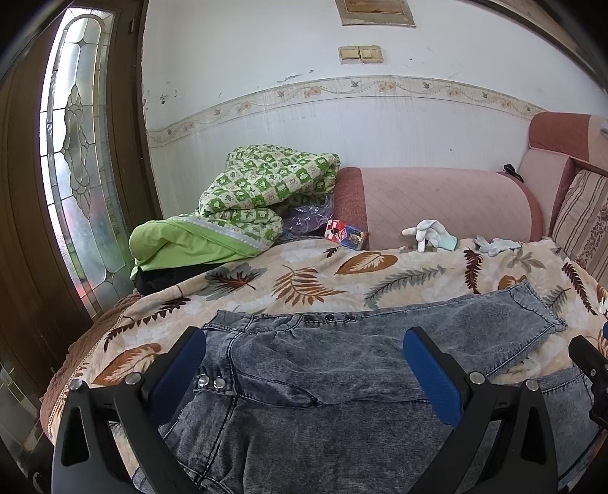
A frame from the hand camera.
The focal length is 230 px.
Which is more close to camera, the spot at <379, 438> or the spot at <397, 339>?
the spot at <379, 438>

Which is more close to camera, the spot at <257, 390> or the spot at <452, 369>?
the spot at <452, 369>

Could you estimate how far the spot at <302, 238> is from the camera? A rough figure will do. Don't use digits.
sixty-seven centimetres

